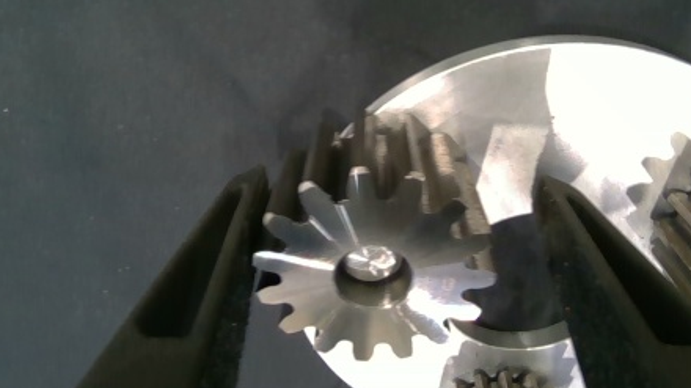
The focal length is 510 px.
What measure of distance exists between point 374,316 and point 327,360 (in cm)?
6.8

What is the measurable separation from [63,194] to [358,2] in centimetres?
9.6

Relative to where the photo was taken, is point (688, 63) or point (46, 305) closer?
point (688, 63)

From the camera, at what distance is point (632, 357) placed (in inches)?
3.00

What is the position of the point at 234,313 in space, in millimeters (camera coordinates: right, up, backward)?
(-20, -21, -91)

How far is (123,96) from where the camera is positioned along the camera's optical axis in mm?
128

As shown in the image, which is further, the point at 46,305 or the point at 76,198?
the point at 46,305

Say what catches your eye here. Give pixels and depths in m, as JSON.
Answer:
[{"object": "larger gear", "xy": [368, 275], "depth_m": 0.106}]

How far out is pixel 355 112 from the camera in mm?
126

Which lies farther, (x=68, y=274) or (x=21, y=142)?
(x=68, y=274)

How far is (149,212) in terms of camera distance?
0.145m

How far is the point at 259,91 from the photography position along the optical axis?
125 mm

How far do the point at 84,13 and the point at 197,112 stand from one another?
3.3 centimetres

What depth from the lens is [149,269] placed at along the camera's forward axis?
6.11 inches

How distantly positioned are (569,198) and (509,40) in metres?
0.038

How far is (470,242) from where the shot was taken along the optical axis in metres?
0.096

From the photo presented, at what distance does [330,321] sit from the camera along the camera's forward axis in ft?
0.351

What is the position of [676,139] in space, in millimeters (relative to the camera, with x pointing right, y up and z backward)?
(77, 13, -116)
